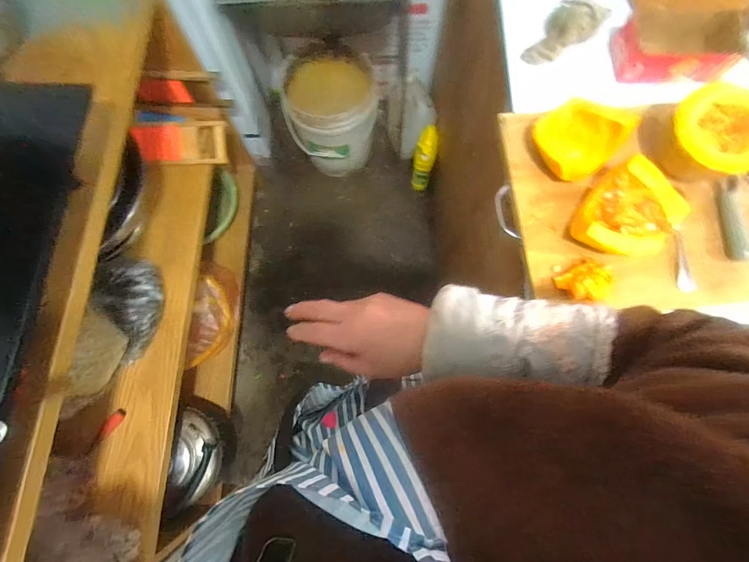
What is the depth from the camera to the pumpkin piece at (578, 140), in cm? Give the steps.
Opposite edges: (544, 166), (635, 111)
Physical span parallel to the image plane ≈ 14.4 cm
Apparent span = √((635 - 544)² + (166 - 111)²) = 106 px
Focal length ≈ 360 px
Depth = focal length · physical span / apparent span = 360 · 14.4 / 106 = 48.9 cm
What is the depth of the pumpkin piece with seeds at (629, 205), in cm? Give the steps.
Opposite edges: (648, 158), (582, 244)
Physical span parallel to the image plane ≈ 13.7 cm
Apparent span = √((648 - 582)² + (244 - 158)²) = 108 px
Depth = focal length · physical span / apparent span = 360 · 13.7 / 108 = 45.7 cm
